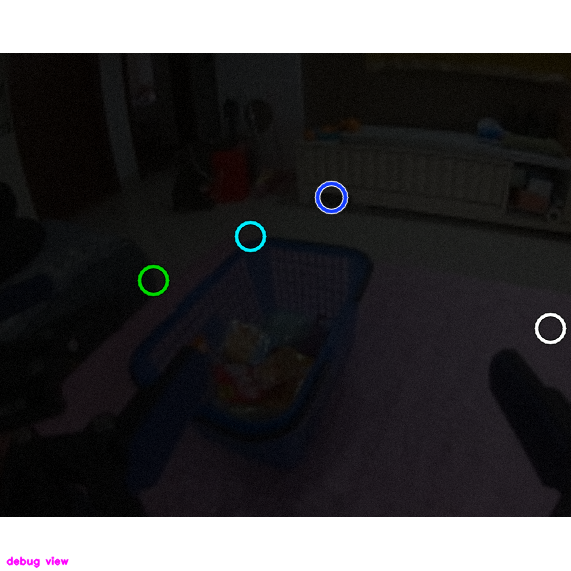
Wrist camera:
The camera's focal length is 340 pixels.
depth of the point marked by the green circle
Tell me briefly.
About 0.87 meters.

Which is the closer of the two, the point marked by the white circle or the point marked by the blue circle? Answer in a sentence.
The point marked by the white circle is in front.

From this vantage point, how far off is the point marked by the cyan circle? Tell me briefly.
1.66 meters or so.

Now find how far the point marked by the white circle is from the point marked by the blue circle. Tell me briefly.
roughly 1.64 meters

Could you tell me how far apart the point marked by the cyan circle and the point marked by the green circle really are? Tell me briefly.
Roughly 0.84 meters.

